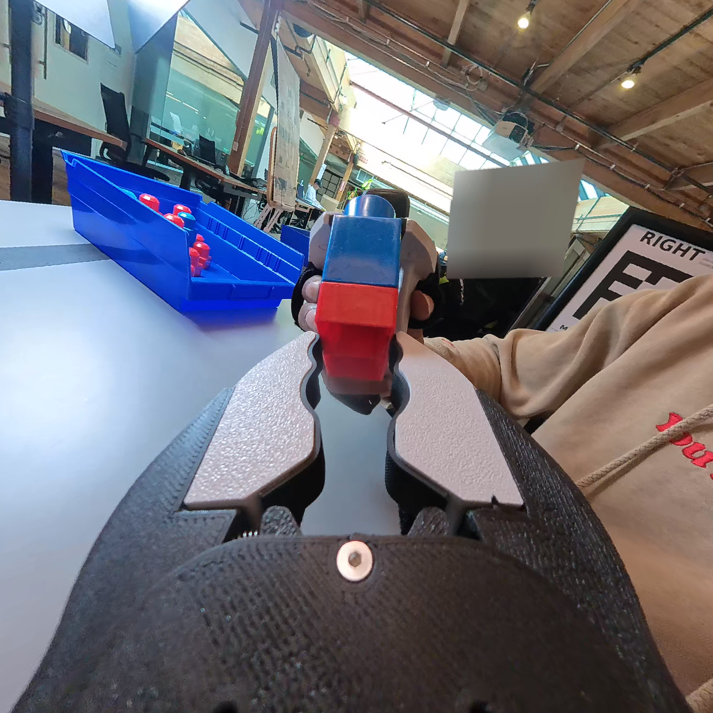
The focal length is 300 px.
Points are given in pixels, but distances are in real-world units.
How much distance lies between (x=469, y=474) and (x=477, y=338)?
1.437 ft

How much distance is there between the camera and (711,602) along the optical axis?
16.2cm

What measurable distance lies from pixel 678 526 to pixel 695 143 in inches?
224.41

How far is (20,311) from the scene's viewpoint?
0.27m

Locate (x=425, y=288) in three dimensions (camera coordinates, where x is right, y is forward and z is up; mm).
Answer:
(45, 196, 45)

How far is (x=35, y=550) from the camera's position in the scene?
14.0 cm

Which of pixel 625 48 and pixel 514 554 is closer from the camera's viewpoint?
pixel 514 554

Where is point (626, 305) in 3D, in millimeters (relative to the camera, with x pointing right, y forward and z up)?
(296, 328, 56)

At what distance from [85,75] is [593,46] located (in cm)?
598.9

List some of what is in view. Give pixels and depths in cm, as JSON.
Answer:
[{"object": "grey table", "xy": [96, 386], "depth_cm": 23.2}, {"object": "blue bin", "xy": [127, 216], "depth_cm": 37.5}, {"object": "red mega block", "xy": [357, 308], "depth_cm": 11.9}, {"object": "blue block", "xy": [360, 250], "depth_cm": 12.5}]

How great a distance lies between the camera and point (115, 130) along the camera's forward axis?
9.701 ft

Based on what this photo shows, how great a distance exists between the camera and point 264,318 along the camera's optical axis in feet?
1.56

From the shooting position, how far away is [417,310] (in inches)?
7.78

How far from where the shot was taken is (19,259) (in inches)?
13.07

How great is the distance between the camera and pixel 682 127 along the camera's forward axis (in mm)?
3404

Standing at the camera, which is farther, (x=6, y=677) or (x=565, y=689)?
(x=6, y=677)

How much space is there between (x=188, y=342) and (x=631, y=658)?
0.37 metres

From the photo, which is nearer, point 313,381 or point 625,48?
point 313,381
